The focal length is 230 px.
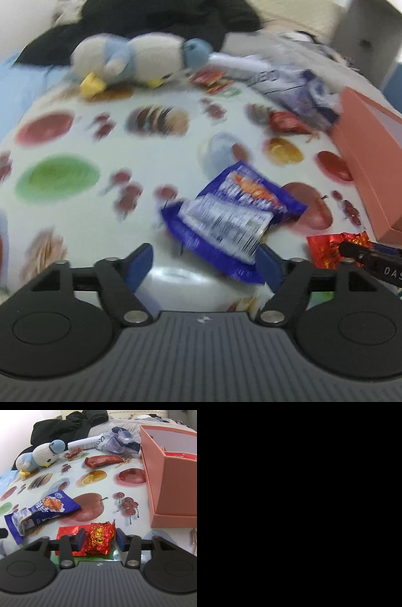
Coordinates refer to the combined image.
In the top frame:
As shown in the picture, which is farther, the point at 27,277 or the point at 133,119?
the point at 133,119

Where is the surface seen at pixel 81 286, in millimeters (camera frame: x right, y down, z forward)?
(-50, 36, 82)

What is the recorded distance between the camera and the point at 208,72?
472mm

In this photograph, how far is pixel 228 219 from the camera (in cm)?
19.8

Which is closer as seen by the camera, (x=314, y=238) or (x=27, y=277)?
(x=27, y=277)

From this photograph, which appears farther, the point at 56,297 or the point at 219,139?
the point at 219,139

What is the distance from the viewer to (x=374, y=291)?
0.215 ft

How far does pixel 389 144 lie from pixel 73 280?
416 mm

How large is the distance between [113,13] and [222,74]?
13.90 inches

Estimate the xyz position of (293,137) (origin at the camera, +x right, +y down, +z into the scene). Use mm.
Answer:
(176, -120, 404)

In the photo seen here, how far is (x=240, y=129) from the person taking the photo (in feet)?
1.242

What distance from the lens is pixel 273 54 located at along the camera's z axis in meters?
0.545

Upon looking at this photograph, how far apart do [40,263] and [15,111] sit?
0.329 metres

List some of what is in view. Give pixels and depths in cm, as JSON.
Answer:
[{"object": "blue packet", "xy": [233, 217], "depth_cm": 20.1}]

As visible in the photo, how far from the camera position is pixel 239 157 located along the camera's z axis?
327 mm

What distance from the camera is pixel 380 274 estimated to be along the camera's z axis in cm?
16.0

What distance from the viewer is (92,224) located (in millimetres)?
206

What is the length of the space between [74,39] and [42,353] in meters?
0.682
